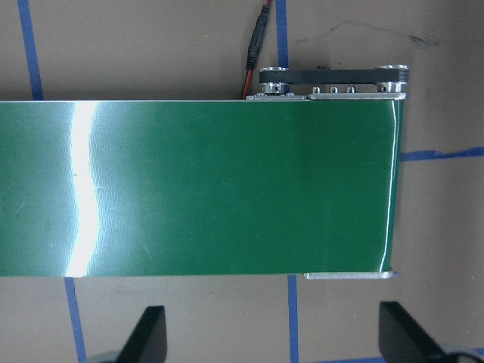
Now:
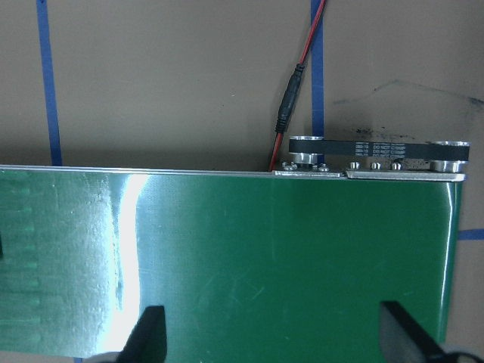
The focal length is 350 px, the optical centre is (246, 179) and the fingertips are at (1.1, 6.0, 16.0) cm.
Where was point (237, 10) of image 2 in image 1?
out of view
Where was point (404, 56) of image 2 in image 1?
out of view
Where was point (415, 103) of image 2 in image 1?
[365, 41]
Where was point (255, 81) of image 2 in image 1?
[226, 22]
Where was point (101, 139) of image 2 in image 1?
[81, 79]
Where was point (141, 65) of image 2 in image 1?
[117, 7]
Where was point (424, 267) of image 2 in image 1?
[375, 173]
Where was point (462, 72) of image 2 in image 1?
[403, 14]
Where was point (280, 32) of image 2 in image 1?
out of view
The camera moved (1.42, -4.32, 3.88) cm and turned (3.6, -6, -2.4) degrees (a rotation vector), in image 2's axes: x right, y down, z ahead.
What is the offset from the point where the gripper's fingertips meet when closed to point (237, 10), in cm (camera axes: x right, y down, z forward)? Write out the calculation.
Match in image 1: out of view, so can't triangulate
Depth by eye: about 29.8 cm
Right of the camera = (x - centre x) * depth / focal length = (237 - 246) * 29.8 / 350 = -0.8 cm
Down from the camera = (y - centre y) * depth / focal length = (10 - 179) * 29.8 / 350 = -14.4 cm
From the fingertips = (right, down, depth) - fingertips = (-0.8, -14.4, 29.8) - (1.1, 6.0, 16.0) = (-1.9, -20.4, 13.8) cm
Between the fingers? no
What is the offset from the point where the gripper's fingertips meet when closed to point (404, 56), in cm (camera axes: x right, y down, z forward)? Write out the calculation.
Match in image 1: out of view, so can't triangulate
Depth by eye: about 29.2 cm
Right of the camera = (x - centre x) * depth / focal length = (404 - 246) * 29.2 / 350 = 13.2 cm
Down from the camera = (y - centre y) * depth / focal length = (56 - 179) * 29.2 / 350 = -10.3 cm
From the fingertips = (right, down, depth) - fingertips = (13.2, -10.3, 29.2) - (1.1, 6.0, 16.0) = (12.1, -16.3, 13.2) cm
Between the fingers? no
